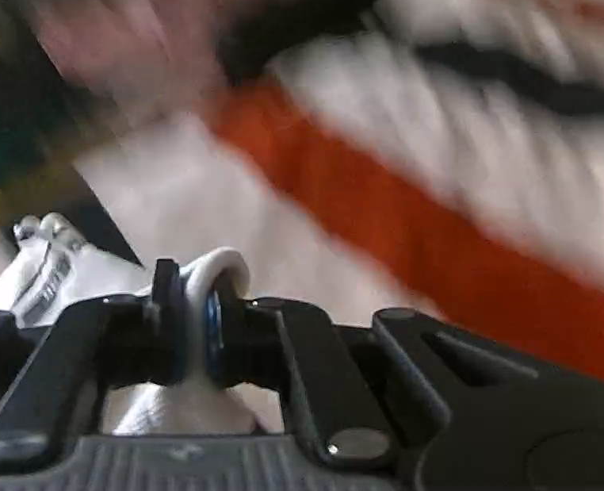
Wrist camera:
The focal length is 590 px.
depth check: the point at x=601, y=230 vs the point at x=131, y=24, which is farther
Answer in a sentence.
Of the point at x=601, y=230 and the point at x=131, y=24, the camera is farther from the point at x=131, y=24.

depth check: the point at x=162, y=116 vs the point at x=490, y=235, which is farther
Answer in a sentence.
Of the point at x=162, y=116 and the point at x=490, y=235, the camera is farther from the point at x=162, y=116.

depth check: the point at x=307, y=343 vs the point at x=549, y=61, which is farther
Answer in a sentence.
Of the point at x=307, y=343 and the point at x=549, y=61, the camera is farther from the point at x=549, y=61.

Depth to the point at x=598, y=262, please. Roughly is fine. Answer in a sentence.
From the lens, the point at x=598, y=262 is about 32 centimeters away.

